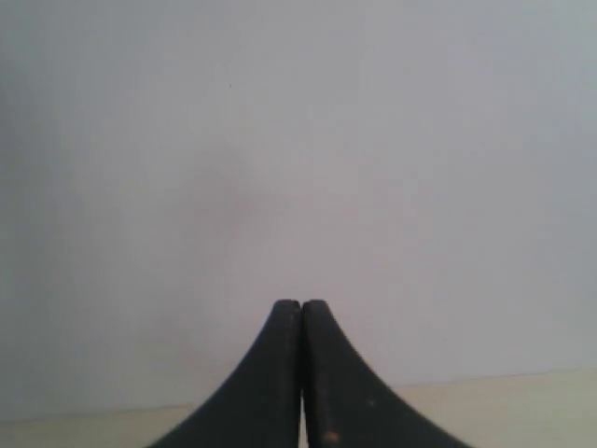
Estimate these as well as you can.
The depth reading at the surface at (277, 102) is 59.8 cm.
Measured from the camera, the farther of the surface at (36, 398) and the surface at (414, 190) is the surface at (36, 398).
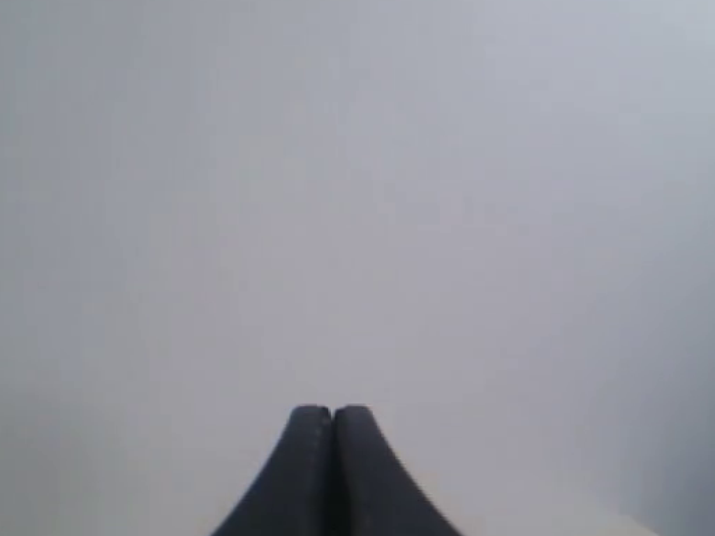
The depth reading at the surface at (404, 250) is 67.4 cm.
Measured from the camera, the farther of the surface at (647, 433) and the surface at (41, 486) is the surface at (647, 433).
